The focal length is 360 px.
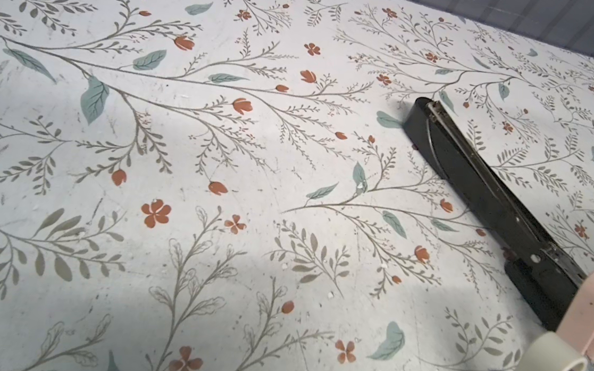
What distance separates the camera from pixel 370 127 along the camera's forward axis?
304 millimetres

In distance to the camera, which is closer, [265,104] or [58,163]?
[58,163]

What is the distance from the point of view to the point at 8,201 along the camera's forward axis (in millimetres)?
189

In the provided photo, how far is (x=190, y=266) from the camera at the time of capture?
19.8 cm

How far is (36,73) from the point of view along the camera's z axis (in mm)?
238

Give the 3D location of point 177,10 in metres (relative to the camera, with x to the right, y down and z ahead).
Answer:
(-0.103, -0.142, 0.314)

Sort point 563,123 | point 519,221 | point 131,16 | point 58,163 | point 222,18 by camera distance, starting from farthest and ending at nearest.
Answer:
point 563,123 → point 222,18 → point 131,16 → point 519,221 → point 58,163

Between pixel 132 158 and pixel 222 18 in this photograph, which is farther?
pixel 222 18

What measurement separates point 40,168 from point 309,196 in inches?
6.29

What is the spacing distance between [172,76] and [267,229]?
0.135 metres

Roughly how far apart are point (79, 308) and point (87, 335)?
0.013 metres

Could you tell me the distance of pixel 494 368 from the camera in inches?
8.47

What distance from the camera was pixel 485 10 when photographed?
528 mm

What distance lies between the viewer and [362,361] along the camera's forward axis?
0.196m

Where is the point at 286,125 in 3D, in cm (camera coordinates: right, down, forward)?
(-0.8, -4.3, 27.7)

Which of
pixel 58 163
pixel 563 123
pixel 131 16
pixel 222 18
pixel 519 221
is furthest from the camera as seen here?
pixel 563 123

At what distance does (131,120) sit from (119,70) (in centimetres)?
4.6

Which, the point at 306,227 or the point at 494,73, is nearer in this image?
the point at 306,227

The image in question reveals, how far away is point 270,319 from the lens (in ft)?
0.636

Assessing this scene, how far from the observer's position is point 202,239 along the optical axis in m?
0.207

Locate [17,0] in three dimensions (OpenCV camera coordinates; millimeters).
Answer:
(-206, -127, 268)

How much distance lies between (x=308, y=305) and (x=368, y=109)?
0.179m

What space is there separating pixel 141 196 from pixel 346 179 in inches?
5.46
